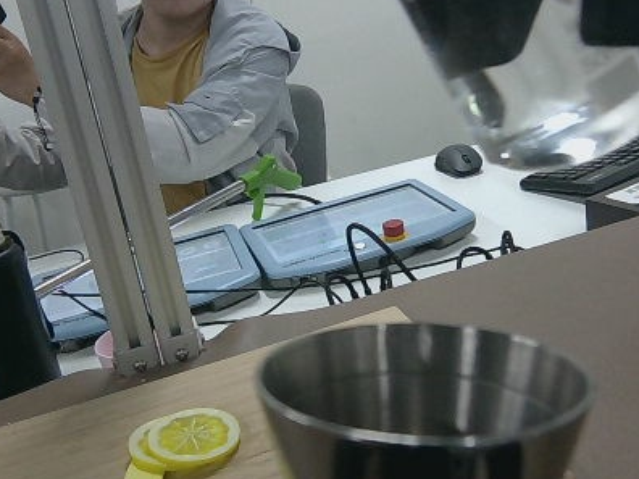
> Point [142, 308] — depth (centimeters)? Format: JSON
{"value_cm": 58.7}
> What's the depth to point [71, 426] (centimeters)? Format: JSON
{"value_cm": 52.5}
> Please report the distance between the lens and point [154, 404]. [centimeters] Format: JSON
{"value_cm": 53.3}
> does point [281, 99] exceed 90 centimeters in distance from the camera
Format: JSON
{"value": true}
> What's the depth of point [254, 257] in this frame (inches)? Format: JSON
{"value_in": 39.9}
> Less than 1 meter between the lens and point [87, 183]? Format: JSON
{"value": true}
